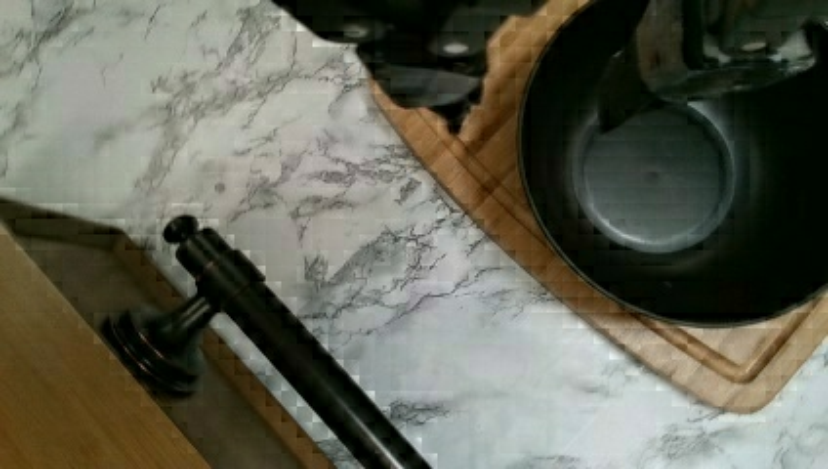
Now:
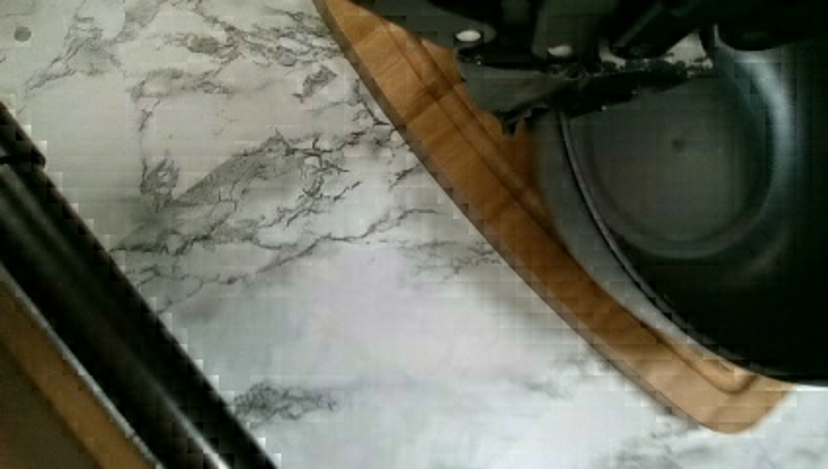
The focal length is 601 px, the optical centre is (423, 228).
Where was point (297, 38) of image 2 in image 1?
[392, 162]
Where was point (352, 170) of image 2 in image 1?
[439, 247]
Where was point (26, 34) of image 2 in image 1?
[221, 187]
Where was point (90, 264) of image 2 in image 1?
[299, 336]
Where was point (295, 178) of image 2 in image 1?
[402, 257]
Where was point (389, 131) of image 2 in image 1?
[461, 216]
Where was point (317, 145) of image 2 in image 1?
[413, 232]
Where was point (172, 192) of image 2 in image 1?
[325, 277]
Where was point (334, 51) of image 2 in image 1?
[417, 167]
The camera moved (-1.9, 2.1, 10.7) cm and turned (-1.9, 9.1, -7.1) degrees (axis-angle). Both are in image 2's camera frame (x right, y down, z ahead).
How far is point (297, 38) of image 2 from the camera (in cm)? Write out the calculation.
Same point in image 1: (392, 162)
Lens distortion: small
Without the rotation = (392, 162) rotated by (1.9, -9.1, 7.1) degrees = (305, 131)
Shift in y = 131 - 38 = 93 px
Pixels from centre = 131 - 228 = -97 px
Depth = (focal length * move down - pixels from centre * move ahead) / shift = (601 * 2.1 - (-97) * 10.7) / 93 = (1262.1 - (-1037.9)) / 93 = 2300 / 93 = 24.7 cm
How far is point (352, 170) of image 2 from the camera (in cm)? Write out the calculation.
Same point in image 1: (439, 247)
Lens distortion: small
Without the rotation = (439, 247) rotated by (1.9, -9.1, 7.1) degrees = (342, 223)
Shift in y = 223 - 170 = 53 px
Pixels from centre = 223 - 228 = -5 px
Depth = (focal length * move down - pixels from centre * move ahead) / shift = (601 * 2.1 - (-5) * 10.7) / 53 = (1262.1 - (-53.5)) / 53 = 1315.6 / 53 = 24.8 cm
